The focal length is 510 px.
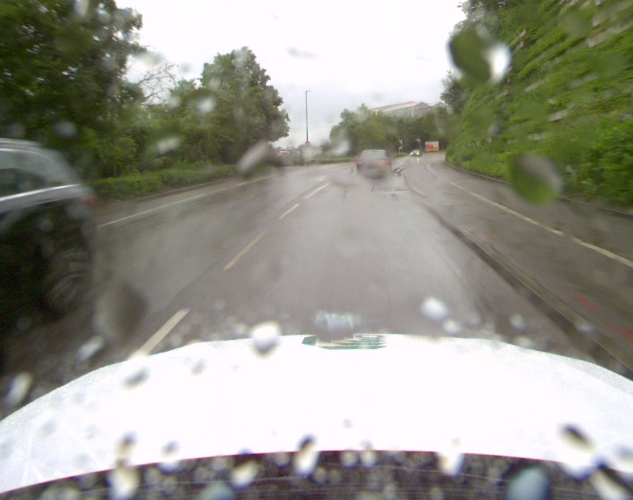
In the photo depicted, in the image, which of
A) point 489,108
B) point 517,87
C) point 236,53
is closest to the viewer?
point 517,87

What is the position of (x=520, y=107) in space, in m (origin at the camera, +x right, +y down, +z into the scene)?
(8.44, -5.79, 20.05)

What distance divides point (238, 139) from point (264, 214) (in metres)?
16.8

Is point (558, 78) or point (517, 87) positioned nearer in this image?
point (558, 78)

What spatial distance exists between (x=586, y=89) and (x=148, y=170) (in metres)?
14.9

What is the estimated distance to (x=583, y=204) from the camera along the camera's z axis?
9.62m

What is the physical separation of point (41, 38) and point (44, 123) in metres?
2.32

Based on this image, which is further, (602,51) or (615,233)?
(602,51)

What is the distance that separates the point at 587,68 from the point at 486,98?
611 inches

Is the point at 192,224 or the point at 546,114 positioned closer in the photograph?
the point at 192,224

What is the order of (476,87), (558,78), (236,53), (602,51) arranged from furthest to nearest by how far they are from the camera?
(236,53)
(476,87)
(558,78)
(602,51)

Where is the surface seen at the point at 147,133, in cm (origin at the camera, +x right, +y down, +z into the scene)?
(-633, -431, 1879)

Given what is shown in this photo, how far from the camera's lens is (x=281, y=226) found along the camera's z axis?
9749 mm

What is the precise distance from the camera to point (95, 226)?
5.39 meters

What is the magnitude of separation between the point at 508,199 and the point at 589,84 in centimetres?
375

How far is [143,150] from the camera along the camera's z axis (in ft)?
62.7

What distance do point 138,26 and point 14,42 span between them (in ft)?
13.6

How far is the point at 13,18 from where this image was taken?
8.16 m

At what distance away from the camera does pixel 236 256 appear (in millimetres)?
7192

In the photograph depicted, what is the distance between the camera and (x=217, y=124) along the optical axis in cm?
2690

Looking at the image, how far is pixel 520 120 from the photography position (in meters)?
20.4

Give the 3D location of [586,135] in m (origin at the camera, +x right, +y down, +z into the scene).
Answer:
(5.59, -2.32, 10.07)

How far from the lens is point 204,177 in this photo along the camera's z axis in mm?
21417
